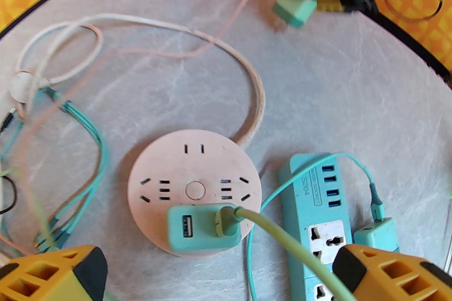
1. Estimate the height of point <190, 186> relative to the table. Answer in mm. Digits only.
28
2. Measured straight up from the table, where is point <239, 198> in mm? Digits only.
27
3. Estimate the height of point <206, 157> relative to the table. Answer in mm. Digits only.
26
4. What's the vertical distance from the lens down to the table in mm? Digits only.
219
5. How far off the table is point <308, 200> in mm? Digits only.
30
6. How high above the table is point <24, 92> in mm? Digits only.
17
